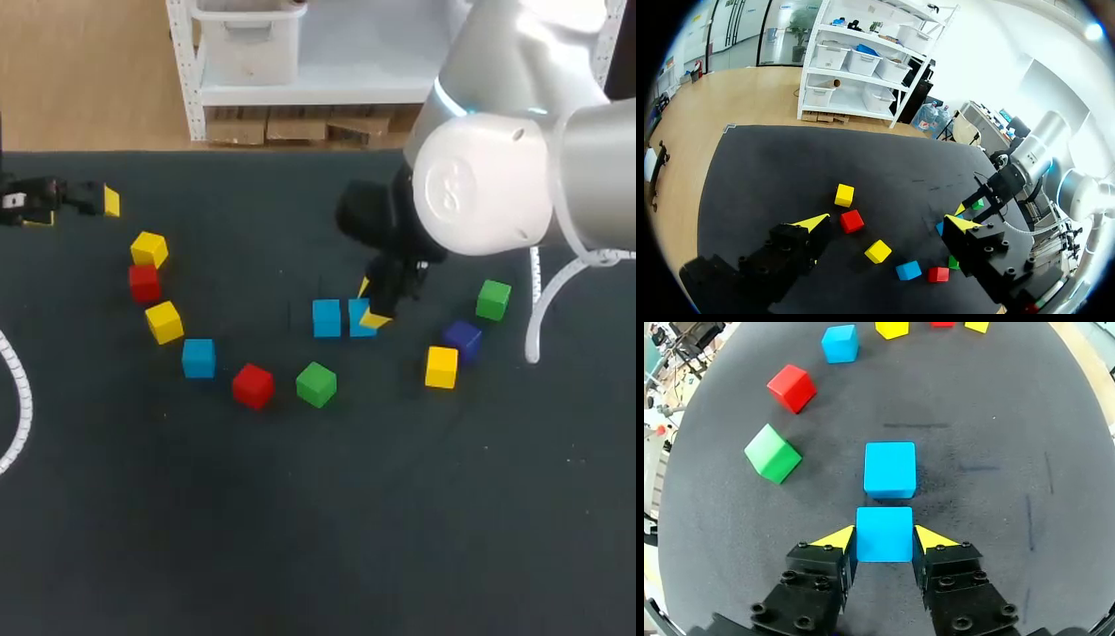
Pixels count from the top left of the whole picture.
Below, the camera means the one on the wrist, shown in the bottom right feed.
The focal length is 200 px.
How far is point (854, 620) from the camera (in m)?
0.105
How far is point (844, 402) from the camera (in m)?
0.170
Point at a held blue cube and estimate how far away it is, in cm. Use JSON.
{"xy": [884, 533], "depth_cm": 9.4}
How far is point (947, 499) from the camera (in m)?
0.137
